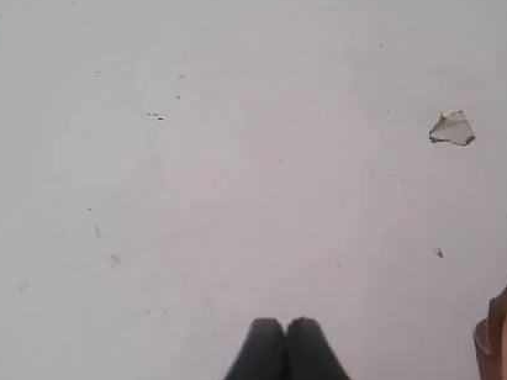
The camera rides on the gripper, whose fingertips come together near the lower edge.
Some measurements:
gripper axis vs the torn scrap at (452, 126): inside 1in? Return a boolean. False
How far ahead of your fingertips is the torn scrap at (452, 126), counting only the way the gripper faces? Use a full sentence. In the gripper's forward direction, the gap from the tips to the torn scrap at (452, 126) measures 18.6cm.
